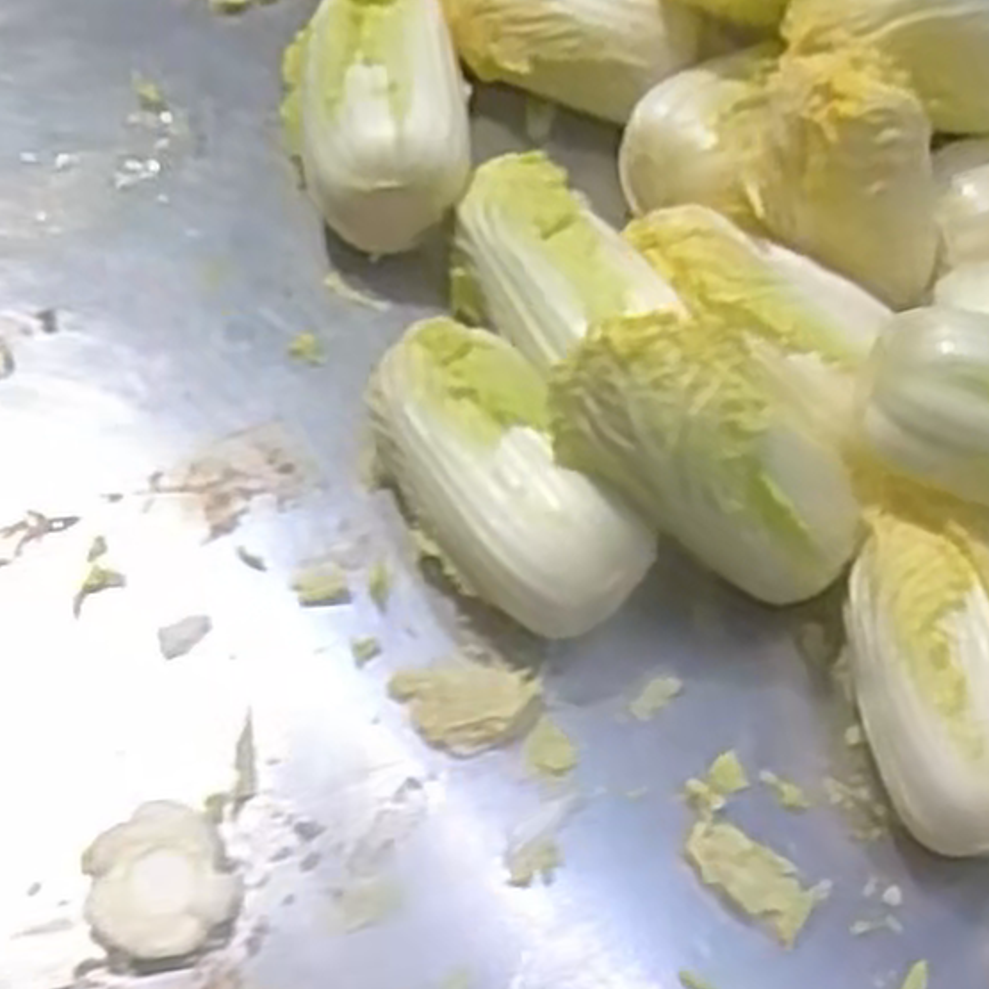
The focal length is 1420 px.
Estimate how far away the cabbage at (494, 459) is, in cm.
56.7
